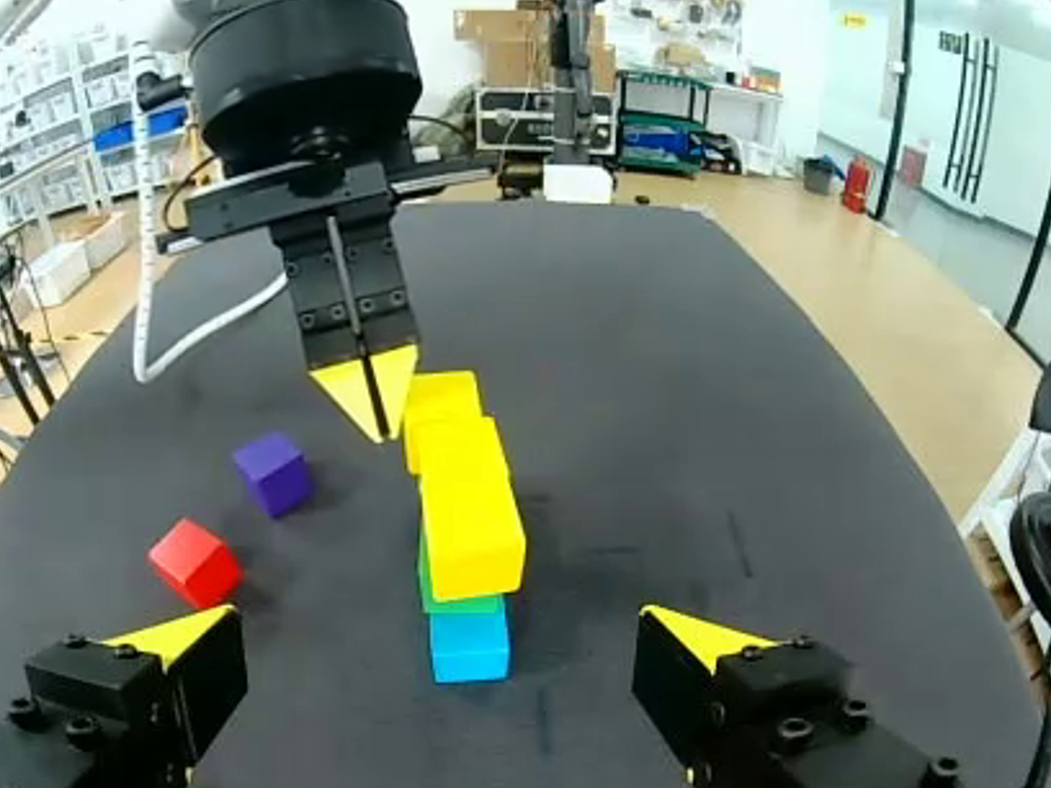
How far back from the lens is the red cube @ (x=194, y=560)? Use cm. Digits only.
22.9
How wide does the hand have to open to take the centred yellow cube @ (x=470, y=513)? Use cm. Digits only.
3.0
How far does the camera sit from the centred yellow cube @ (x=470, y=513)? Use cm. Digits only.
17.3
